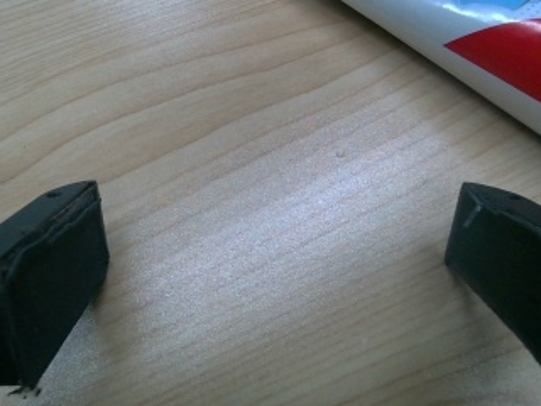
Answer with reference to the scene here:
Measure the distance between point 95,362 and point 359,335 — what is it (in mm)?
66

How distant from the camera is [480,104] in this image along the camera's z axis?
0.412 ft

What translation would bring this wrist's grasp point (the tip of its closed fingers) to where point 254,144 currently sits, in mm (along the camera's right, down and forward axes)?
(-10, -24, 0)

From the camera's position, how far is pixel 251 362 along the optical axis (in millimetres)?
90

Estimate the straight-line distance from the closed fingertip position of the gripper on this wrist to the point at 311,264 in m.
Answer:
0.02

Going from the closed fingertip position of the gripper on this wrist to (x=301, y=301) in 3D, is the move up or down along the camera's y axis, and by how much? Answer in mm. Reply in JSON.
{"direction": "down", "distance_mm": 19}

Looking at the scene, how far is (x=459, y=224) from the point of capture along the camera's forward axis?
0.08 meters

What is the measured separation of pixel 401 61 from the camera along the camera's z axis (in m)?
0.13

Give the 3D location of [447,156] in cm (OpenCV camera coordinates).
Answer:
(5.5, -1.5, 11.6)

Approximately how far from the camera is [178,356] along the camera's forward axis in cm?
8.9

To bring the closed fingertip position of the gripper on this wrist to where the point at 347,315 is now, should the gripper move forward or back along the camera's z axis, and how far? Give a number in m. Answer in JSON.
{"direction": "back", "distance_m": 0.017}

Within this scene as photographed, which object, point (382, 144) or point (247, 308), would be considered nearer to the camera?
point (247, 308)

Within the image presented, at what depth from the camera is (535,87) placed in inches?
4.09

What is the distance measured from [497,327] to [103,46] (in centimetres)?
14.9

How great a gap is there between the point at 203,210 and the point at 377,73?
77 millimetres

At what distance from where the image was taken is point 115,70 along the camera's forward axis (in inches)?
4.77

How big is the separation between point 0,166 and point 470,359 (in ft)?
0.46

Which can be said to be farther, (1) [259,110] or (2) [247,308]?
(1) [259,110]

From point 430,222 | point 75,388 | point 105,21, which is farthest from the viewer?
point 105,21

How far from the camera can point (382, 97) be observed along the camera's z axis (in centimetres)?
12.4

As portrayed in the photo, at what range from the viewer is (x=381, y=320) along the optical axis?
0.10m

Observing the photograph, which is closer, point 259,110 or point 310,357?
point 310,357

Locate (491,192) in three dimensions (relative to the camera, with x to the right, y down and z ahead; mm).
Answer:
(45, -2, 77)

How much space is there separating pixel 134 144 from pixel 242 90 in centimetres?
3.9

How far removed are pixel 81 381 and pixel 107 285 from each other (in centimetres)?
2.3

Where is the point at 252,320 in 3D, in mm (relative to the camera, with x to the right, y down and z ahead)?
(-5, 30, 93)

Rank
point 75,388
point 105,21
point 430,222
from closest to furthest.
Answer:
1. point 75,388
2. point 430,222
3. point 105,21
